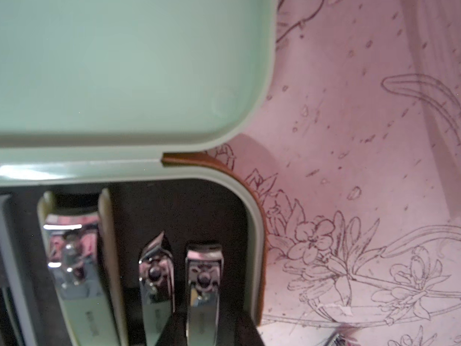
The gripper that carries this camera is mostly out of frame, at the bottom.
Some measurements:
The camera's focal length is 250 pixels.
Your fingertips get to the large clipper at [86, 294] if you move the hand 3.8 cm to the left, 2.6 cm up and 0.9 cm back.
